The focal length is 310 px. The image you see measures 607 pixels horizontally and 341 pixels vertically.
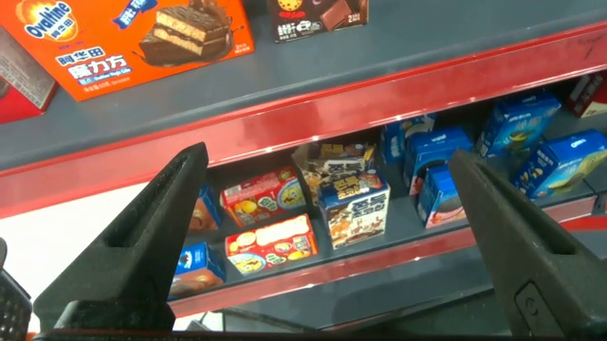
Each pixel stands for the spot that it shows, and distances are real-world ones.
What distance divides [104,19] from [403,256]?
587 mm

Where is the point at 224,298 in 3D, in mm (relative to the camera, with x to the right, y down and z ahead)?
(-154, 245, 612)

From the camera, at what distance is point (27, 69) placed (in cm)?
34.0

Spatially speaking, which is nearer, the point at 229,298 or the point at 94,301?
the point at 94,301

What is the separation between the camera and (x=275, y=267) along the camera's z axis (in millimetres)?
613

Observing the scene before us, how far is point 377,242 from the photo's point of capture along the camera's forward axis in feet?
1.977

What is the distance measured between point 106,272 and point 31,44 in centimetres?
34.1

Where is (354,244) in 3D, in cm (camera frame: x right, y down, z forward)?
(10.3, 13.7, 60.7)

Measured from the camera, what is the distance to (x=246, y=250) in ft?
1.829

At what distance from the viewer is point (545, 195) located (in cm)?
59.0

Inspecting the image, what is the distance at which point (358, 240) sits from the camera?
23.86 inches

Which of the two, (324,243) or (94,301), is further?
(324,243)

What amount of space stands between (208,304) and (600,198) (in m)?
0.792

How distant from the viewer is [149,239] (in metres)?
0.085

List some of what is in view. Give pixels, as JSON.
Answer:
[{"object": "orange cake box", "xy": [143, 43]}]

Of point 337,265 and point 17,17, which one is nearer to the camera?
point 17,17

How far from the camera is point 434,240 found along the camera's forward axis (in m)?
0.600

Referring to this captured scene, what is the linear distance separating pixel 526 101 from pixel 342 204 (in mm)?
411
